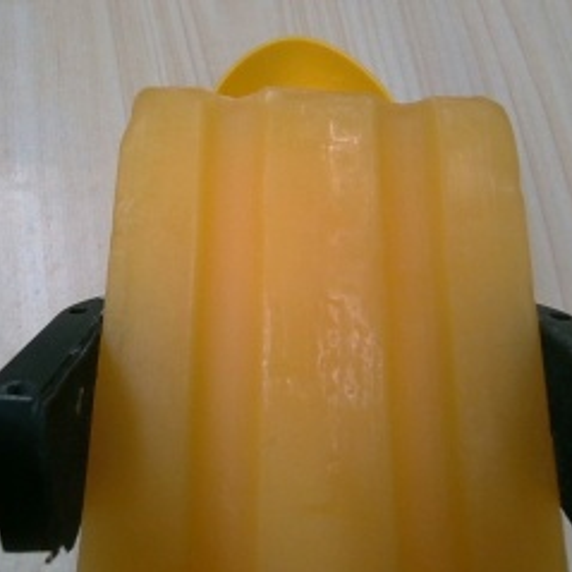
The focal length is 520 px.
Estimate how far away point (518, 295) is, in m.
0.08
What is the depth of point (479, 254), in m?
0.08
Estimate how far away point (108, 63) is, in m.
0.23
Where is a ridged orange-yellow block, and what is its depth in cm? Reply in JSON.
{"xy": [324, 441], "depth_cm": 7.2}
